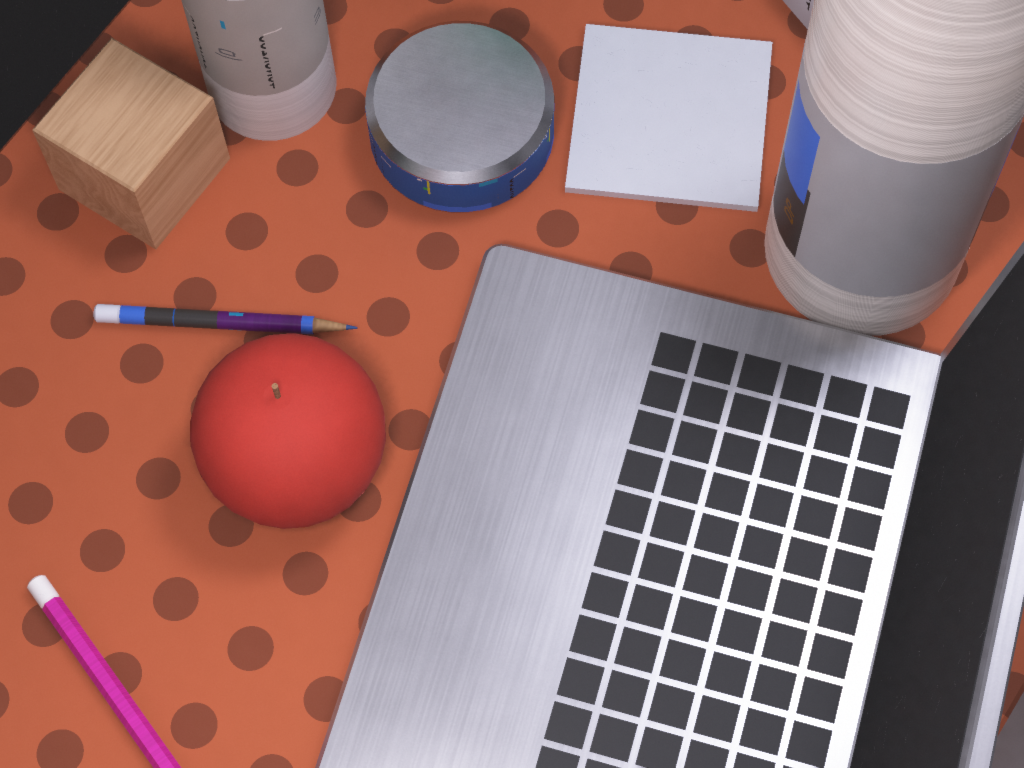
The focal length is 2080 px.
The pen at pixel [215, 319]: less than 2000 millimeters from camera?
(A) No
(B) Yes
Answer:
B
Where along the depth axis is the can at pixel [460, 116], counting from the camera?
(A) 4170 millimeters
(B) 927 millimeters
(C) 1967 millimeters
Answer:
B
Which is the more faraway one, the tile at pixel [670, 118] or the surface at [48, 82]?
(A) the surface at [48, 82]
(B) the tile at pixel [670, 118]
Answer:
A
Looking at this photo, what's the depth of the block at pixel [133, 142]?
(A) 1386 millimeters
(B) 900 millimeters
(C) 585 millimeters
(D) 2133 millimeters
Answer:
B
